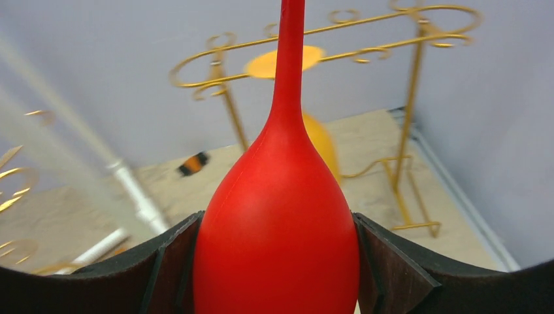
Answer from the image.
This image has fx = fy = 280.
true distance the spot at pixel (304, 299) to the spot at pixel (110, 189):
28.7 cm.
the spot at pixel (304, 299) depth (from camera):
9.5 cm.
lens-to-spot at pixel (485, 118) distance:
47.0 cm.
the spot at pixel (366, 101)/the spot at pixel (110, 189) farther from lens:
The spot at pixel (366, 101).
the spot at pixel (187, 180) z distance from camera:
66.3 cm.
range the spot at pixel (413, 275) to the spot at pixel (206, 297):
7.1 cm.
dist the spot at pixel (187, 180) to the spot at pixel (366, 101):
46.6 cm.
